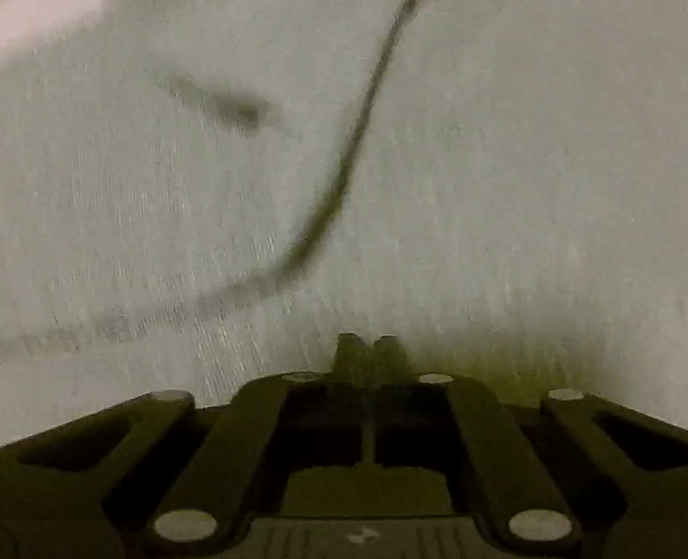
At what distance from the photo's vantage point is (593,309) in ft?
0.572

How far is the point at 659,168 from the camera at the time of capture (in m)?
0.200

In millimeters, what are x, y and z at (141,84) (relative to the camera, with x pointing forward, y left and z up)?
(241, 89, 83)

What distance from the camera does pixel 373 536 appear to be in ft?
0.194

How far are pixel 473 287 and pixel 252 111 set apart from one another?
0.110 metres

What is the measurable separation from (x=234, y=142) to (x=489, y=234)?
10.0cm

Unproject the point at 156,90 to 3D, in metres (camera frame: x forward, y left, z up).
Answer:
(0.237, 0.081, 0.079)

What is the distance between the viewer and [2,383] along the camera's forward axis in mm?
166

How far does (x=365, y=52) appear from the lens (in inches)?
9.25

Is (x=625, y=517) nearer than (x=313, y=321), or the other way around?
(x=625, y=517)

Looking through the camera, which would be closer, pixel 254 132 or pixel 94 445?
pixel 94 445

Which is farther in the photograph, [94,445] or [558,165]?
[558,165]

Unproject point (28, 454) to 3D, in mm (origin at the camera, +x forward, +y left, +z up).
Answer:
(70, 42, -25)

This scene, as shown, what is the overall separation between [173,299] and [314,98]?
9.6 cm

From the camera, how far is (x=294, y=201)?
0.656 ft

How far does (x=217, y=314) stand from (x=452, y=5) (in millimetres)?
185

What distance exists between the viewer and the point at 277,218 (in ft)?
0.646

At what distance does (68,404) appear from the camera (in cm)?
16.3

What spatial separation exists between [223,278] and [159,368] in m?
0.036

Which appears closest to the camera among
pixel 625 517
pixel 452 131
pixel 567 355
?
pixel 625 517

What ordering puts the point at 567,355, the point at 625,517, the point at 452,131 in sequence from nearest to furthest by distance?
1. the point at 625,517
2. the point at 567,355
3. the point at 452,131

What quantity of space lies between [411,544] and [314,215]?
147 mm

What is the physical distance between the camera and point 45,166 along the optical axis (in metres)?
0.217
